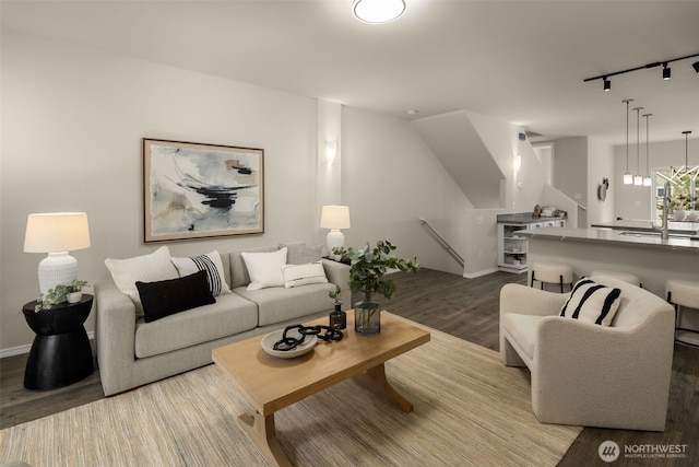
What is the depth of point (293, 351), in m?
2.01
